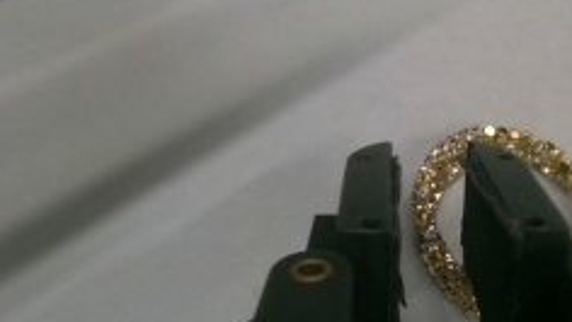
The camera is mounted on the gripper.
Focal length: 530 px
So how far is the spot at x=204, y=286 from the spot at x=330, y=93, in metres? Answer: Around 0.054 m.
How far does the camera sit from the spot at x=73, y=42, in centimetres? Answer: I'd say 13.9 cm.
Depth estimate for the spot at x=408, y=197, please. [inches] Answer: Close to 4.6 in.
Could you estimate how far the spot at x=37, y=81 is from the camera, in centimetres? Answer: Close to 13.4 cm.
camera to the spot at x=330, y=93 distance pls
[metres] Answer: 0.131 m.
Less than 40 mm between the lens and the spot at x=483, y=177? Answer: no
